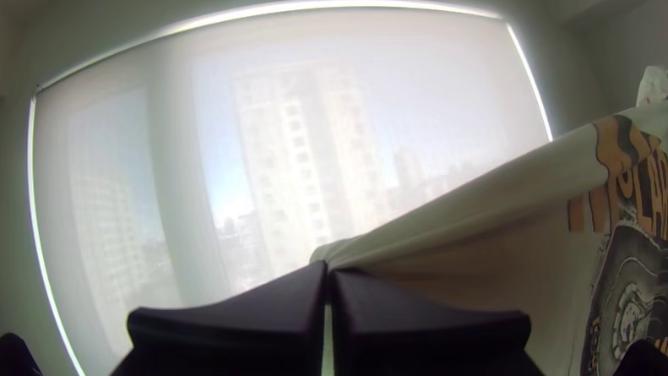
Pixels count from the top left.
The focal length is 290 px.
**What's the 3D distance the spot at <148, 253> to the spot at <379, 210>? Round it.**
64 cm

**What's the 3D distance the spot at <166, 153> to the spot at <209, 198>? Round it.**
18 cm

**What's the 3D distance the spot at <401, 150> to the spot at <529, 108>? Round it.**
63 cm

**I want to know how far the spot at <319, 193> is from the camera. Round it.**
75 cm

**distance camera the spot at <379, 210>
Round it.**
77 cm

**Is the spot at <529, 108> farther from the camera than the spot at <166, 153>, or is it the other way around?**
the spot at <529, 108>

**distance camera the spot at <401, 150>
Round it.**
80 cm

**What distance is the spot at <209, 198> from the camera at? Round it.**
70 cm

